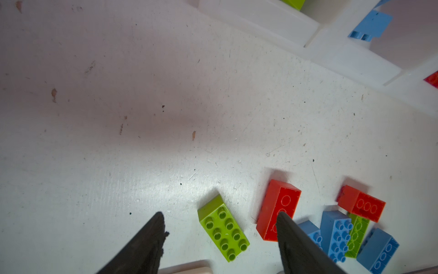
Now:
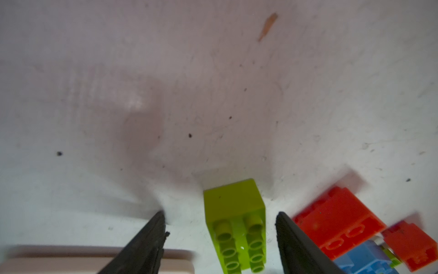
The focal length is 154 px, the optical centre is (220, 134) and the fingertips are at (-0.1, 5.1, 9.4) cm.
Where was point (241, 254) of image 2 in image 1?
[229, 239]
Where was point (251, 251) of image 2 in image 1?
[231, 233]
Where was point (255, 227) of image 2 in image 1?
[223, 214]
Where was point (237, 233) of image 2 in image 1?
[217, 222]
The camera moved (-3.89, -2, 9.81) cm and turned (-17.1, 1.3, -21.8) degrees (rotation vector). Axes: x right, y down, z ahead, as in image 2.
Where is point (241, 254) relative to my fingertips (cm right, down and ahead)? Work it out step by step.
Match in image 1: (229, 239)
Lens distortion: small
Without the rotation = (229, 239) rotated by (17.1, -1.3, 21.8) degrees = (198, 179)
Disparity in y = 179 − 254 = -75 px
Pixels from centre = 179 − 134 = 45 px
Depth = (focal length × move down − pixels from centre × move ahead) / disparity = (154 × (-2) − 45 × 9.81) / (-75) = (-308 − 441.45) / (-75) = -749.45 / (-75) = 10.0 cm
Right of the camera ≈ 1.4 cm
Down from the camera ≈ 7.3 cm
Offset = (right, down, depth) − fingertips = (1.4, 7.3, 10.0) − (-0.1, 5.1, 9.4) = (1.5, 2.2, 0.6) cm
Between the fingers? no
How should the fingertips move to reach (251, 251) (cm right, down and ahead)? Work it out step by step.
Match in image 1: (231, 233)
Lens distortion: small
Without the rotation = (231, 233) rotated by (17.1, -1.3, 21.8) degrees = (202, 175)
Disparity in y = 175 − 251 = -76 px
Pixels from centre = 175 − 134 = 41 px
Depth = (focal length × move down − pixels from centre × move ahead) / disparity = (154 × (-2) − 41 × 9.81) / (-76) = (-308 − 402.21) / (-76) = -710.21 / (-76) = 9.3 cm
Right of the camera ≈ 1.9 cm
Down from the camera ≈ 6.7 cm
Offset = (right, down, depth) − fingertips = (1.9, 6.7, 9.3) − (-0.1, 5.1, 9.4) = (2.0, 1.6, -0.1) cm
Between the fingers? maybe
